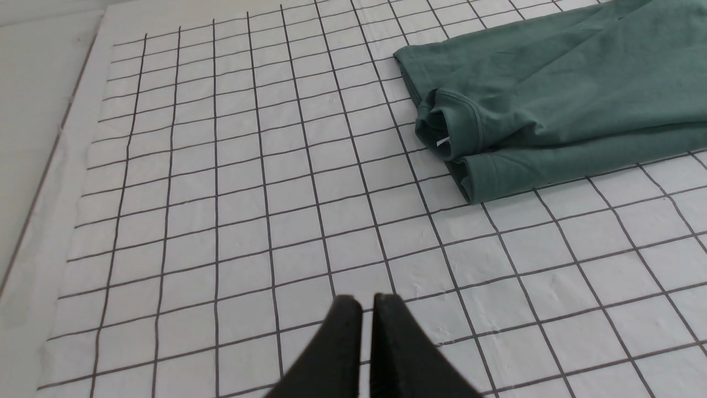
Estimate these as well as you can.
[request] Which of point (398, 254) and point (392, 63) is the camera farther from?
[reply] point (392, 63)
[request] How far back from the lens is the little white label at (443, 141) (cm)? Just the number.
[reply] 44.0
[request] point (526, 344) or point (577, 73) nearer to camera
[reply] point (526, 344)
[request] How far back from the lens is point (95, 177) (cm)? Just the number.
[reply] 51.8
[request] depth of point (555, 184)
[cm] Just the number.
[reply] 43.4
[request] Range to point (601, 67) (cm)? Just the number.
[reply] 47.1
[request] distance point (392, 63) and the little white label at (443, 141)
[cm] Just the number.
[reply] 17.9
